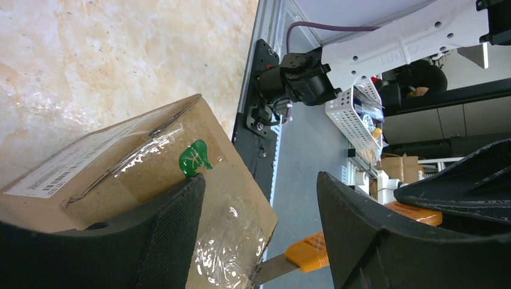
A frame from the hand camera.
am i left of the box @ (135, 158)
Yes or no?
No
Before grasping the orange utility knife, should you move the gripper right? Yes or no?
Yes
